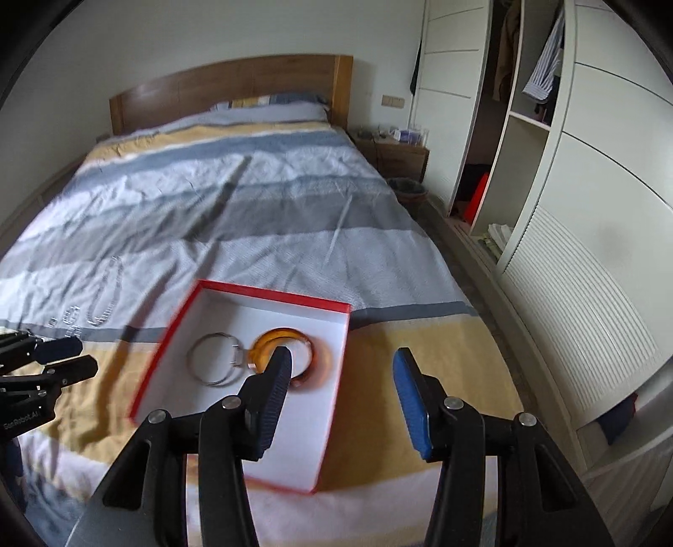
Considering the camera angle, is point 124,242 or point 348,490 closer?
point 348,490

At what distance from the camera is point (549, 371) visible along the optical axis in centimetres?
69.2

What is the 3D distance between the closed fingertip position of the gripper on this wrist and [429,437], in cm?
6.9

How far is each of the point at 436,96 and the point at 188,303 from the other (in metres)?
1.732

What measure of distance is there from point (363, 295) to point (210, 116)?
1556 millimetres

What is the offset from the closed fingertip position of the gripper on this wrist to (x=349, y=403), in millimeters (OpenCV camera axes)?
(6, 81, 116)

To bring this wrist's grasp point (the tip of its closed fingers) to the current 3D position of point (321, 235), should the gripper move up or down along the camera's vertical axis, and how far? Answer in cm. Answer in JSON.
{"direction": "up", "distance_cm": 12.4}

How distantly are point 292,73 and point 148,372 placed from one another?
1.826 metres

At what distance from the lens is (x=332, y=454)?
0.682 ft

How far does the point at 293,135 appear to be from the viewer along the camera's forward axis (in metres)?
1.021

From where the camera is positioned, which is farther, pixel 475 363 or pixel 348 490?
pixel 475 363

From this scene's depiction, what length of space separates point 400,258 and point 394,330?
0.144 meters

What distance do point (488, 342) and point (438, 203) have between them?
4.418 ft

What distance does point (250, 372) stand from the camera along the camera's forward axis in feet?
0.881

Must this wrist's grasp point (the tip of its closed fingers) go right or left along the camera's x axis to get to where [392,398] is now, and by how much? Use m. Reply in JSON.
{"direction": "right", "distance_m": 0.051}

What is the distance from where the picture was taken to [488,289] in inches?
40.78

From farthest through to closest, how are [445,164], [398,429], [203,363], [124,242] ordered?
[445,164] > [124,242] > [203,363] > [398,429]

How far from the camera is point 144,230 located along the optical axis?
44.1 centimetres

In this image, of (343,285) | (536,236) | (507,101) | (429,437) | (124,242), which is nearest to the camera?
(429,437)

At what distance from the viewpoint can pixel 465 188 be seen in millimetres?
1284

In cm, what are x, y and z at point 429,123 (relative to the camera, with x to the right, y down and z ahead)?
(57.0, -107.7, 139.2)

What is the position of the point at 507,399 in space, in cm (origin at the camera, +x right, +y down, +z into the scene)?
(19.9, 13.6, 24.7)

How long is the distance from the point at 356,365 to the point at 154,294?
1.034 feet

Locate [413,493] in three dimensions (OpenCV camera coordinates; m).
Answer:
(0.066, 0.191, 0.178)

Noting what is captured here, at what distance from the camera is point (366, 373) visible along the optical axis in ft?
0.880

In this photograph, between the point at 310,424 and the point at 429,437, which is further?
the point at 310,424

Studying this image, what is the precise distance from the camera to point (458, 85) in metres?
0.988
